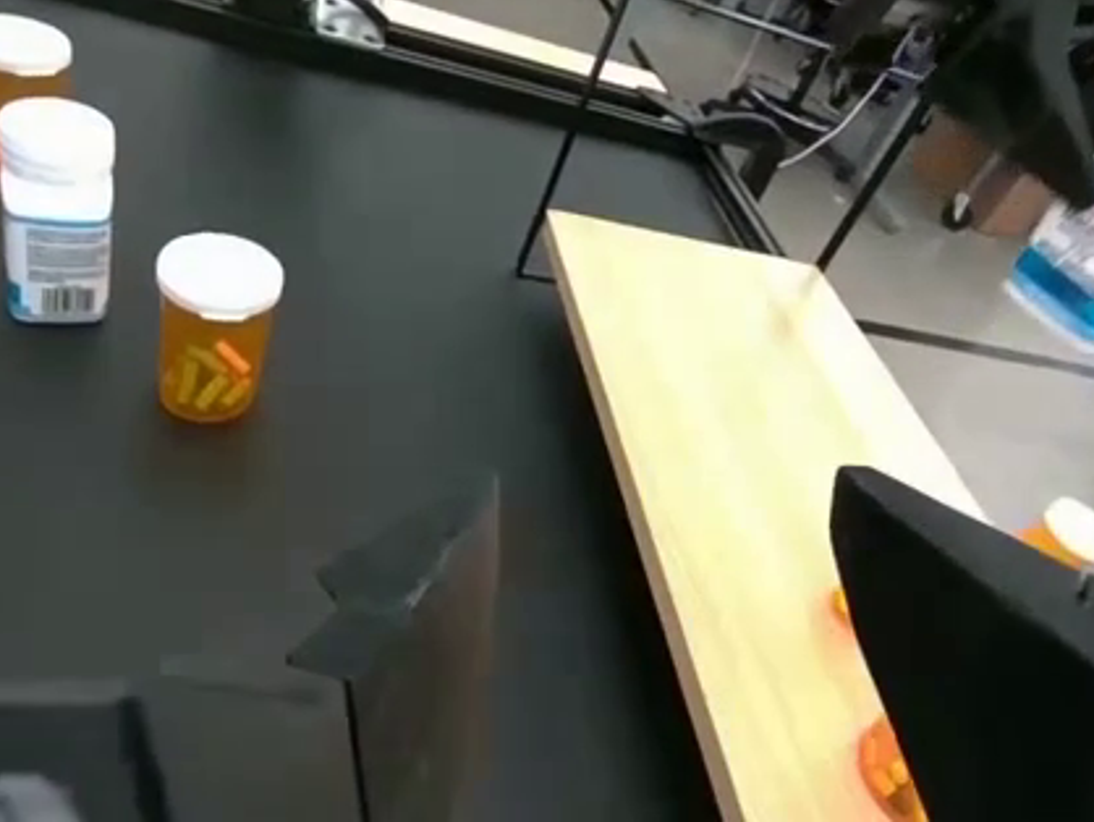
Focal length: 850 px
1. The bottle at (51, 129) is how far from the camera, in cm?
roughly 31.7 cm
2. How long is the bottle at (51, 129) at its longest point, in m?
roughly 0.090 m
